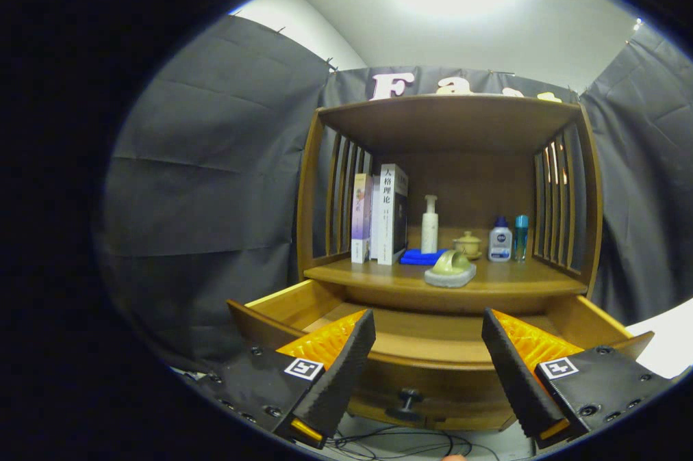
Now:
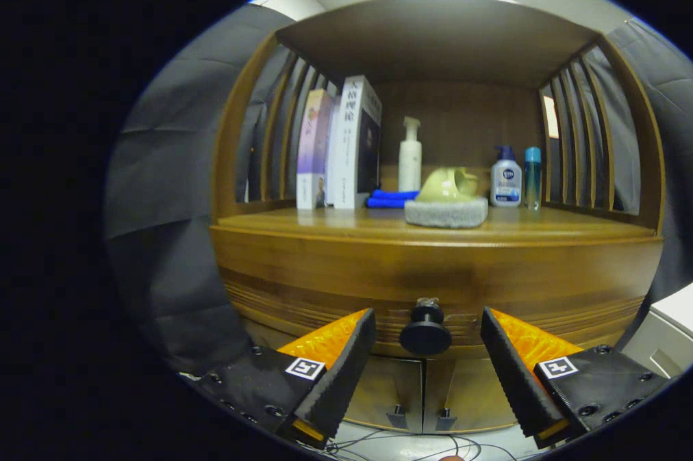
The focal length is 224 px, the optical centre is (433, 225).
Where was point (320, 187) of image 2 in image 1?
[366, 247]
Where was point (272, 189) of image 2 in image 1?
[333, 246]
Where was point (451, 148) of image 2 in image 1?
[462, 211]
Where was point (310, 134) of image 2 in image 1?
[359, 210]
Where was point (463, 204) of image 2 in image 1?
[454, 276]
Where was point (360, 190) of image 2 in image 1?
[395, 251]
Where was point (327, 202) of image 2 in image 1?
[372, 257]
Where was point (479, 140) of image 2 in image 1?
[484, 205]
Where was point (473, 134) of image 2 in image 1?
[479, 200]
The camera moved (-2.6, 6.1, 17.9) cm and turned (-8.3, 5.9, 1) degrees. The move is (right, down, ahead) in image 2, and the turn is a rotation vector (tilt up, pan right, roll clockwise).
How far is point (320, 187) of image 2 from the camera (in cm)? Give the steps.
In image 1: (366, 247)
Lens distortion: too large to triangulate
Estimated depth ≈ 33.9 cm
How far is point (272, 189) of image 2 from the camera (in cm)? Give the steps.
In image 1: (333, 246)
Lens distortion: too large to triangulate
Estimated depth ≈ 30.0 cm
